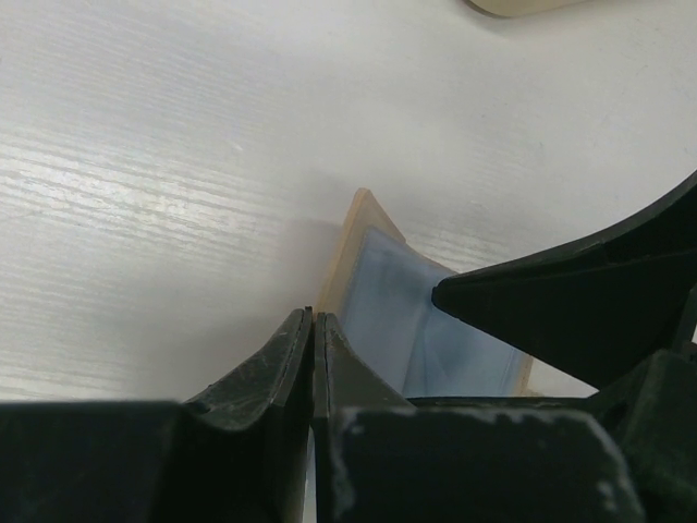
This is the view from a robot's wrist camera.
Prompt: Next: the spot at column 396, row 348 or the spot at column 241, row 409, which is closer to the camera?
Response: The spot at column 241, row 409.

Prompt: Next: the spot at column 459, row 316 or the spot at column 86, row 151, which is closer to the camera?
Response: The spot at column 86, row 151.

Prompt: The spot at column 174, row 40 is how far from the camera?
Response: Roughly 18.6 cm.

